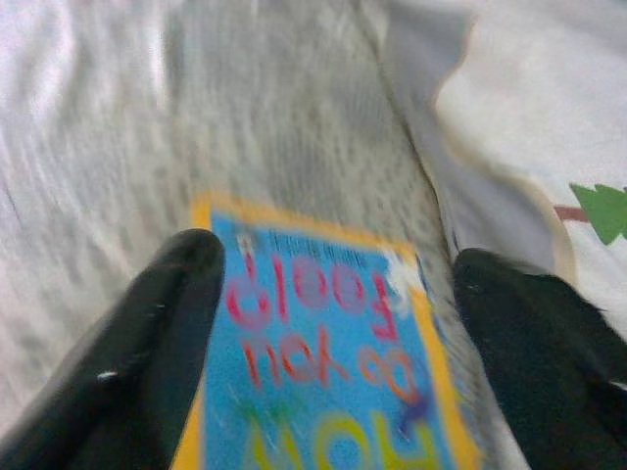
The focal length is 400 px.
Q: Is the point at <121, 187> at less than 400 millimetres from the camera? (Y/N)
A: Y
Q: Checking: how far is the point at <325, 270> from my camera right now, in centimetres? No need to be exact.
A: 23
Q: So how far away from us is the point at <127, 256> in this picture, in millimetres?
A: 189
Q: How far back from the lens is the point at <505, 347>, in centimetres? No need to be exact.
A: 8
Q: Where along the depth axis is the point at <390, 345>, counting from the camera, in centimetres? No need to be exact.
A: 22
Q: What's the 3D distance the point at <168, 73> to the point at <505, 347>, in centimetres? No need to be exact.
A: 27
